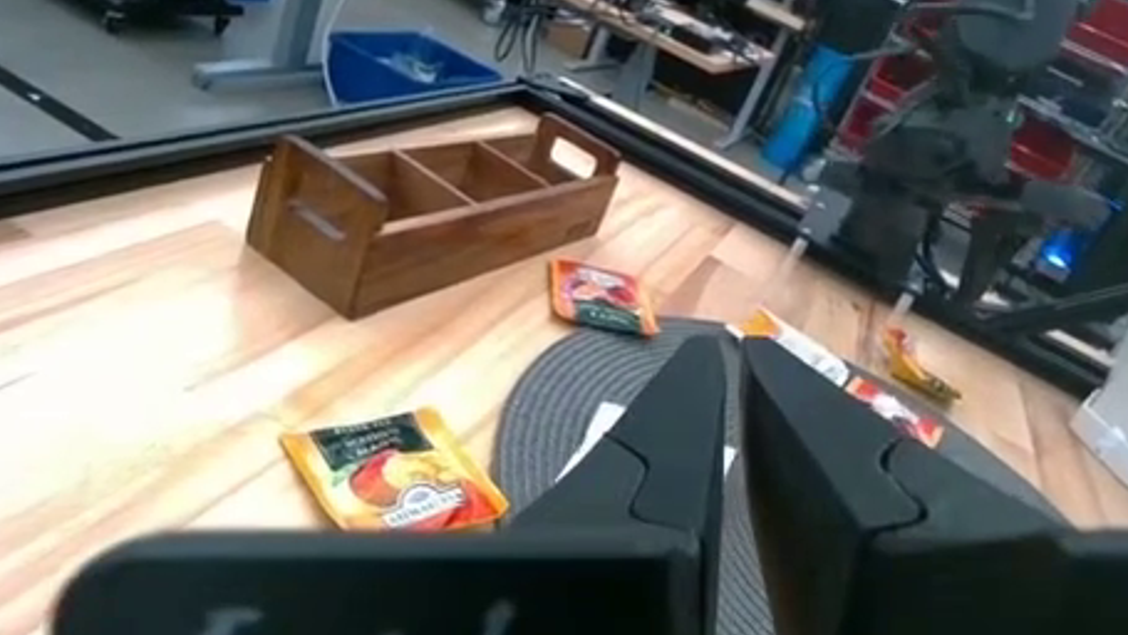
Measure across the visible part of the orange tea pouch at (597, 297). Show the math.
Actual size ≈ 6.8 cm
Edge pixels: (550, 286), (654, 312)
Size in the image = √((654 - 550)² + (312 - 286)²) = 107 px
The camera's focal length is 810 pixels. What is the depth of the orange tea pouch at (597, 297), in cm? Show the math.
Distance = focal length × actual size / size in the image = 810 × 6.8 / 107 = 51.5 cm
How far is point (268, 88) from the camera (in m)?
2.769
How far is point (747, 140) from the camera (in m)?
4.743
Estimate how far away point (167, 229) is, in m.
0.393
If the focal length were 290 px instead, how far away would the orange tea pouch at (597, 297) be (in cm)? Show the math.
Distance = focal length × actual size / size in the image = 290 × 6.8 / 107 = 18.4 cm
